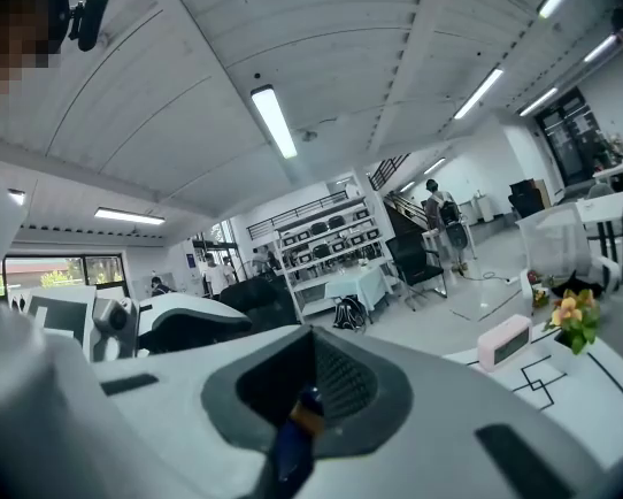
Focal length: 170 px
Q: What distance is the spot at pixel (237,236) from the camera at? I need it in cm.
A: 419.8
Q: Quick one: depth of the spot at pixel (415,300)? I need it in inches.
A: 89.0
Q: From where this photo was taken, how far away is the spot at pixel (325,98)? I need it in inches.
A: 67.4
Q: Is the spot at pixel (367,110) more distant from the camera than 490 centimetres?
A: No
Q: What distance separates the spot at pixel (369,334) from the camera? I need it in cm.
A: 197.7
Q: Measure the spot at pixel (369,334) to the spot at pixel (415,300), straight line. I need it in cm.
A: 89.7
